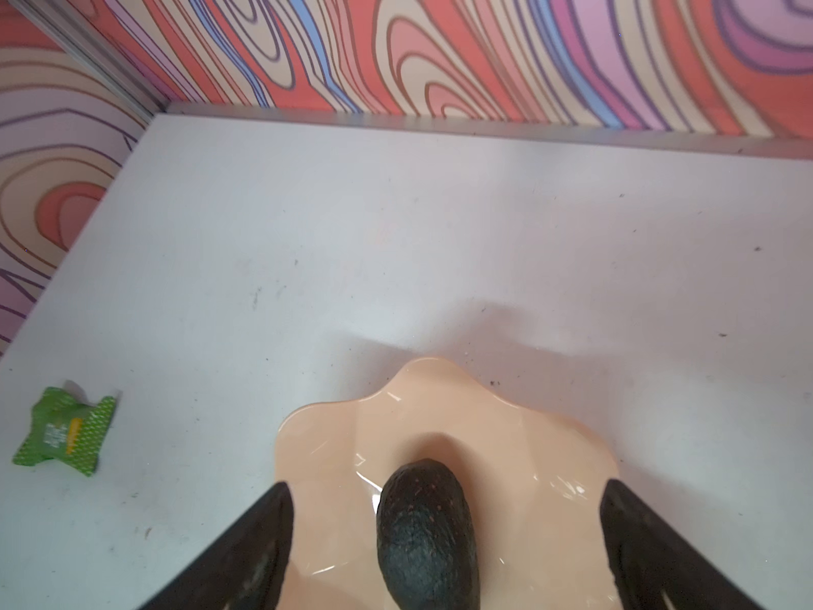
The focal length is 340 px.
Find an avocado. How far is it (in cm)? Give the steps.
Location: (425, 529)
Edge pixels: (377, 543), (474, 532)
Apparent span = √((474 - 377)² + (543 - 532)²) = 98 px
True span ≈ 5.7 cm
Distance from the camera = focal length · true span / apparent span = 340 · 5.7 / 98 = 19.8 cm
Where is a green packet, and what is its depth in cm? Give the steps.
Location: (69, 429)
Edge pixels: (59, 459), (70, 394)
Apparent span = √((70 - 59)² + (459 - 394)²) = 66 px
True span ≈ 6.1 cm
Distance from the camera = focal length · true span / apparent span = 340 · 6.1 / 66 = 31.4 cm
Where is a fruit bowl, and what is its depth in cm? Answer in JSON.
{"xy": [534, 468], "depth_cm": 21.0}
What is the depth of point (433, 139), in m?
0.367
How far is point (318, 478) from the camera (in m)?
0.241
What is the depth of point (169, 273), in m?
0.389
